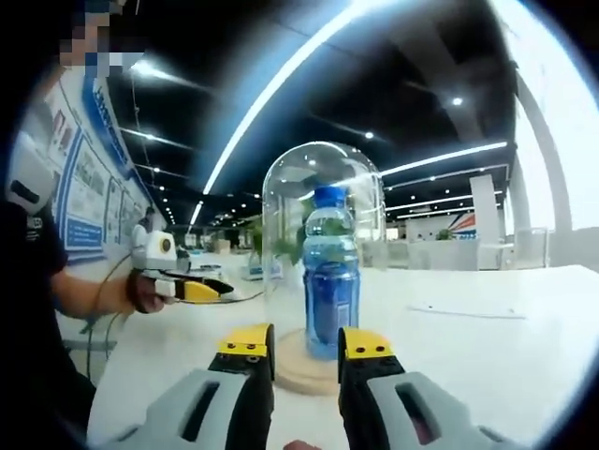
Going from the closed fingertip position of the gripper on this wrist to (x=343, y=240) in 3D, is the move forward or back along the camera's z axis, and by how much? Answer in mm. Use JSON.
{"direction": "forward", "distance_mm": 82}

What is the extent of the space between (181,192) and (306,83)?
4580mm

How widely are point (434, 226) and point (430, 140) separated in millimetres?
2553

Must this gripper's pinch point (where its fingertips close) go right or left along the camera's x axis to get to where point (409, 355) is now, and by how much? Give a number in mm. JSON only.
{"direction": "right", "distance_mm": 125}

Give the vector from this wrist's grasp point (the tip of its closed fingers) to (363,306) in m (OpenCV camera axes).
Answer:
(0.129, 0.136, 0.336)

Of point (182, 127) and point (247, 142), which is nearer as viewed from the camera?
point (182, 127)

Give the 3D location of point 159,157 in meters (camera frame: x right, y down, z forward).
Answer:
(-3.150, -1.537, 3.100)

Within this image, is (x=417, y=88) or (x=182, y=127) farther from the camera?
(x=182, y=127)

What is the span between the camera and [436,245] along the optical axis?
951mm

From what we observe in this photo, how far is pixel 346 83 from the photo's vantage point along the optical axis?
2032 mm

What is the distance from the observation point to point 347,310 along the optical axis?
20.5 cm

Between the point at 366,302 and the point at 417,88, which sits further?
the point at 417,88

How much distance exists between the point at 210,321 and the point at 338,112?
3.07m

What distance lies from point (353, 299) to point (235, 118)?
316.4 cm

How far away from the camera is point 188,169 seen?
3.71m

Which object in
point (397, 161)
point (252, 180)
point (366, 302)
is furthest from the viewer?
point (252, 180)

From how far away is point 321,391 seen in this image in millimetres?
154

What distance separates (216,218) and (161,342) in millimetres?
5459

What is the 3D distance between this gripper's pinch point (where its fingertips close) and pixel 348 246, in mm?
96

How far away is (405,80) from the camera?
1807 millimetres

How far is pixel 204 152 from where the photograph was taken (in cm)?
325.9

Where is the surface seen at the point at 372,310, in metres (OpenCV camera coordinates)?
(0.148, 0.187, 0.419)

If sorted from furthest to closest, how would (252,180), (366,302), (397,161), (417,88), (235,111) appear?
1. (252,180)
2. (397,161)
3. (235,111)
4. (417,88)
5. (366,302)

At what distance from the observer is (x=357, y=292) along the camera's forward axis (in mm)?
215

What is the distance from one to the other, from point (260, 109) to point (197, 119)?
1.15 m

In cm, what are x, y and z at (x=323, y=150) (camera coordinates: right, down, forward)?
(1.6, -8.8, 20.4)

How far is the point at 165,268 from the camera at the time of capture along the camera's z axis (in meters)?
0.26
